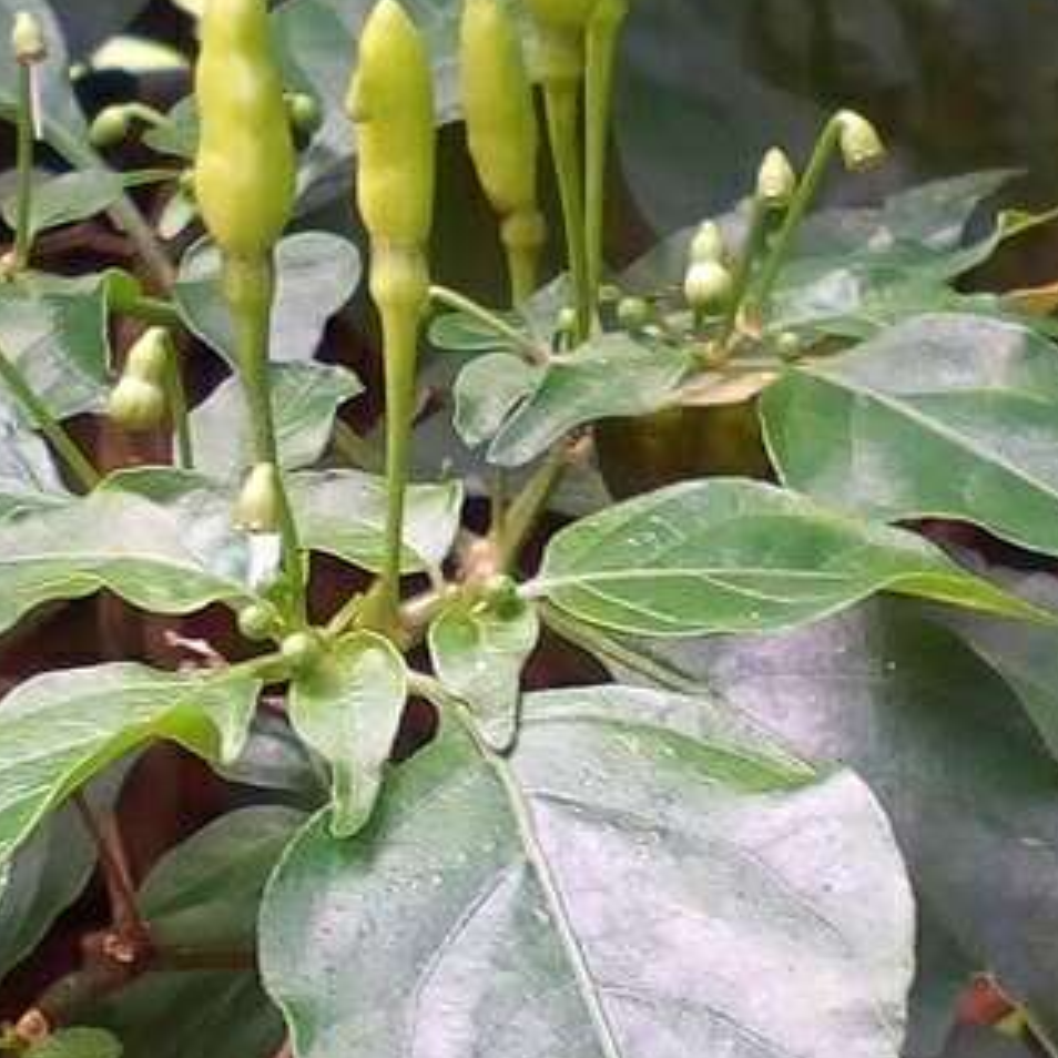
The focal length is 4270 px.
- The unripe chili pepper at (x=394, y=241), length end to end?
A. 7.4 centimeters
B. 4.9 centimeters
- B
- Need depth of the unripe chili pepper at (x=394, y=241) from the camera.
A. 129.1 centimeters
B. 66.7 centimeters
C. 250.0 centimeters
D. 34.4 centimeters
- D
